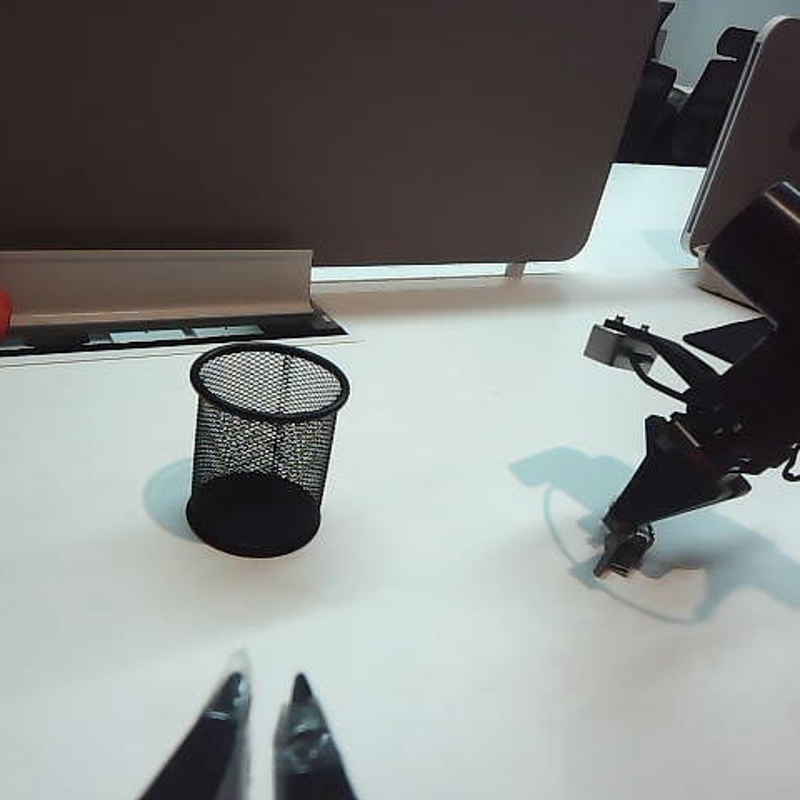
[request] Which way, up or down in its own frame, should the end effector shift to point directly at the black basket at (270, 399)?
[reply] down
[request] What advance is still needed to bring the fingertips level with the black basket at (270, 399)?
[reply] 13.7 inches
